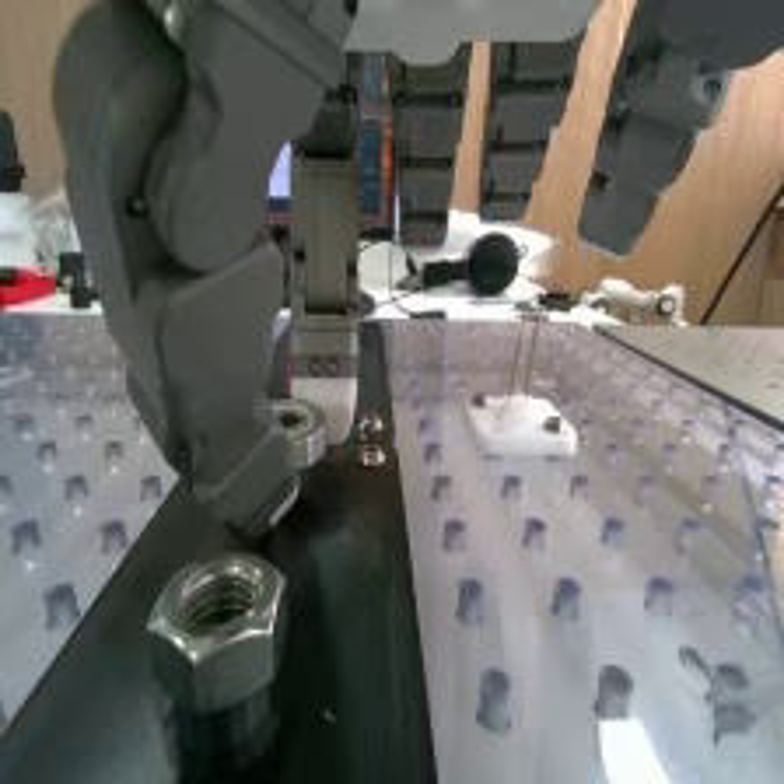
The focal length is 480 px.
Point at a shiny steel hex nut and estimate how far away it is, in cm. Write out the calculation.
Position in the image: (215, 631)
Endpoints: (148, 635), (281, 635)
Span in the image = 281 - 148 = 133 px
True span ≈ 1.9 cm
Depth = focal length × true span / span in the image = 480 × 1.9 / 133 = 6.9 cm
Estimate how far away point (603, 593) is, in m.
0.119
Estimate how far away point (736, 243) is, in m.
2.697
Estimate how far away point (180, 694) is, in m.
0.067
